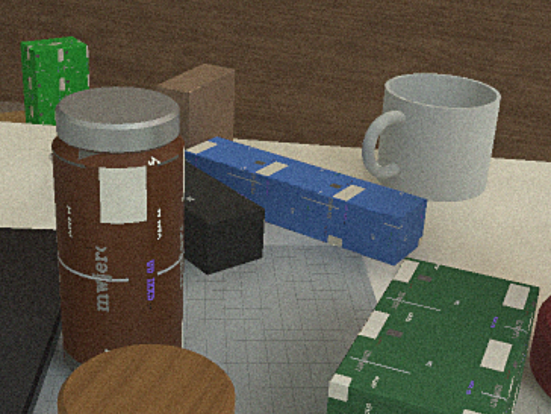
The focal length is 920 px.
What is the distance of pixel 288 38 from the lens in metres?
2.80

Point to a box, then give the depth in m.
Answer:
(427, 399), 0.381 m

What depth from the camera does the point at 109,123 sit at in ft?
1.39

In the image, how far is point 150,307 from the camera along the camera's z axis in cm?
46.4

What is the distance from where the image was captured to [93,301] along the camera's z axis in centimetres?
45.8

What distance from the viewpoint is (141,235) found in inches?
17.52

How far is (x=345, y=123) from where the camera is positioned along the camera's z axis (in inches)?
112.28

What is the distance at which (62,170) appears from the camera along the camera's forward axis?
17.23 inches

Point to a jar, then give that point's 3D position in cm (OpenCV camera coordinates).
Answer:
(118, 220), at (-7.5, 0.6, 43.8)

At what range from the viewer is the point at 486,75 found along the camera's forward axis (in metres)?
2.66
